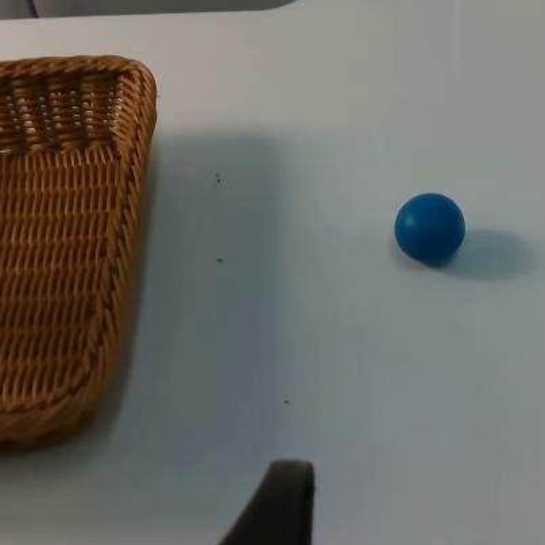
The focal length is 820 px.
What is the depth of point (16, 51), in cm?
72.4
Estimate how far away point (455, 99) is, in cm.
65.3
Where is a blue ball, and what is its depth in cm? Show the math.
Pixel: (431, 227)
Opposite edges: (398, 212), (462, 244)
Span in the image = √((462 − 398)² + (244 − 212)²) = 72 px
Physical span ≈ 4.5 cm
Depth = focal length × physical span / span in the image = 820 × 4.5 / 72 = 51.2 cm
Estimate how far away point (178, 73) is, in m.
0.693
